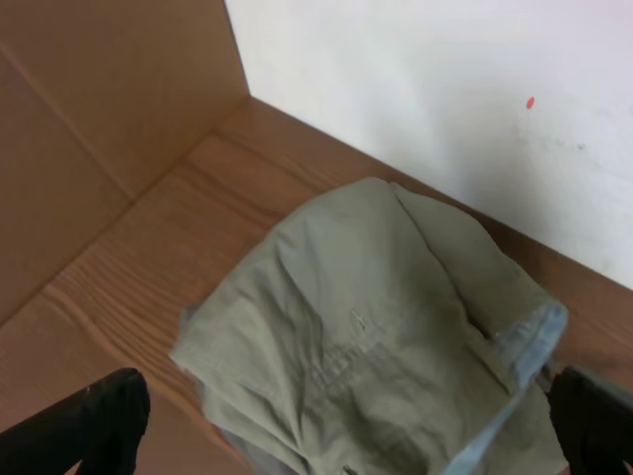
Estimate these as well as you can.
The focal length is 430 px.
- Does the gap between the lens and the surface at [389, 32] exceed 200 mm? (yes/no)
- yes
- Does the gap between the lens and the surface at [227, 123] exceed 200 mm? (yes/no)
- yes
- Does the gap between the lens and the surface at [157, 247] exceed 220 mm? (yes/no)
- yes
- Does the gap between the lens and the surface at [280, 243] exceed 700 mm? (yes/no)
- no
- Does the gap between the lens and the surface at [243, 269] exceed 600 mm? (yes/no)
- no
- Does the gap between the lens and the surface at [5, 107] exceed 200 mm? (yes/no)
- yes
